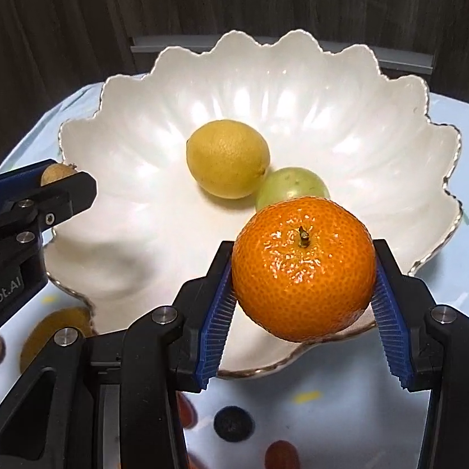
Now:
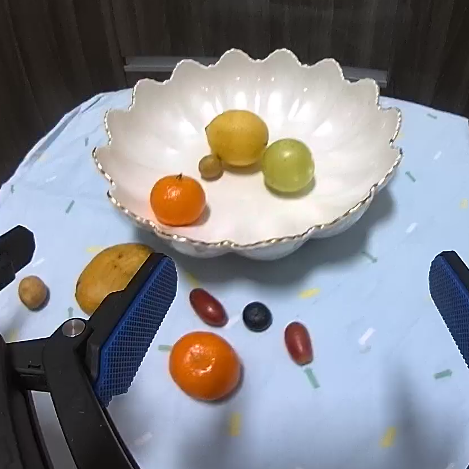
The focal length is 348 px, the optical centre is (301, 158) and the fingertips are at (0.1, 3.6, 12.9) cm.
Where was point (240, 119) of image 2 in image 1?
[226, 138]
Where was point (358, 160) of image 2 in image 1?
[395, 196]
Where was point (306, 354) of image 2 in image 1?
out of view
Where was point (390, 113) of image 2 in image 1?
[446, 133]
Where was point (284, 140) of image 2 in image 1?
[288, 170]
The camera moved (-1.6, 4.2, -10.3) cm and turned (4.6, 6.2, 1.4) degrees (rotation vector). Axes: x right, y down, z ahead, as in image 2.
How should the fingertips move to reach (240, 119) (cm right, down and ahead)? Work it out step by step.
In image 1: (226, 138)
Lens distortion: small
Without the rotation = (226, 138) rotated by (-4.6, -6.2, -1.4) degrees = (185, 168)
Shift in x = 185 - 240 = -55 px
Pixels from centre = 185 - 301 = -116 px
Depth = (focal length * move right - pixels from centre * move ahead) / shift = (348 * (-1.6) - (-116) * (-10.3)) / (-55) = (-556.8 - 1194.8) / (-55) = -1751.6 / (-55) = 31.8 cm
Right of the camera = (x - centre x) * depth / focal length = (240 - 301) * 31.8 / 348 = -5.6 cm
Down from the camera = (y - centre y) * depth / focal length = (119 - 158) * 31.8 / 348 = -3.6 cm
Offset = (right, down, depth) - fingertips = (-5.6, -3.6, 31.8) - (0.1, 3.6, 12.9) = (-5.7, -7.2, 18.9) cm
Is that point where the fingertips would close? no
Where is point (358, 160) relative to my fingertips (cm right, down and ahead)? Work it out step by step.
In image 1: (395, 196)
Lens distortion: small
Without the rotation = (395, 196) rotated by (-4.6, -6.2, -1.4) degrees = (358, 222)
Shift in y = 222 - 160 = 62 px
Pixels from centre = 222 - 158 = 64 px
Depth = (focal length * move down - pixels from centre * move ahead) / shift = (348 * 4.2 - 64 * (-10.3)) / 62 = (1461.6 - (-659.2)) / 62 = 2120.8 / 62 = 34.2 cm
Right of the camera = (x - centre x) * depth / focal length = (358 - 301) * 34.2 / 348 = 5.6 cm
Down from the camera = (y - centre y) * depth / focal length = (160 - 158) * 34.2 / 348 = 0.2 cm
Offset = (right, down, depth) - fingertips = (5.6, 0.2, 34.2) - (0.1, 3.6, 12.9) = (5.5, -3.4, 21.3) cm
Is that point where the fingertips would close? no
